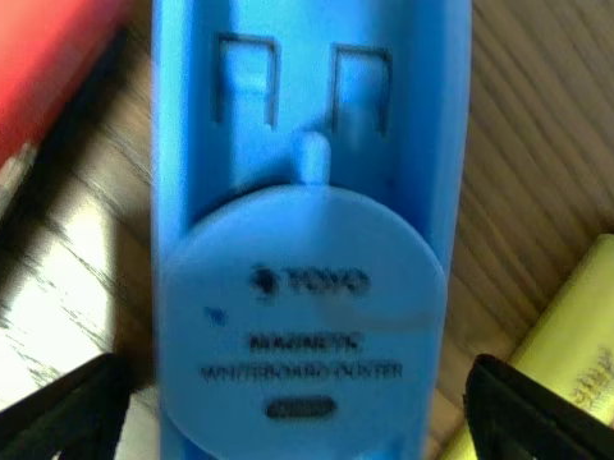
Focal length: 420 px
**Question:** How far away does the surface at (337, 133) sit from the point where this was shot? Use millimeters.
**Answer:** 84 mm

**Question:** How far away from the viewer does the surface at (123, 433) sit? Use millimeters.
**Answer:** 99 mm

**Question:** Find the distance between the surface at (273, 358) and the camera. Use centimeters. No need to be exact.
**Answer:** 7 cm

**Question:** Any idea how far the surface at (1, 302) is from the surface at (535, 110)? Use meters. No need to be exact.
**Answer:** 0.13 m

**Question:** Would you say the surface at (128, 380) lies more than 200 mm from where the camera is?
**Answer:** No

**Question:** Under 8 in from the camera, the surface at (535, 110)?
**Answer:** Yes

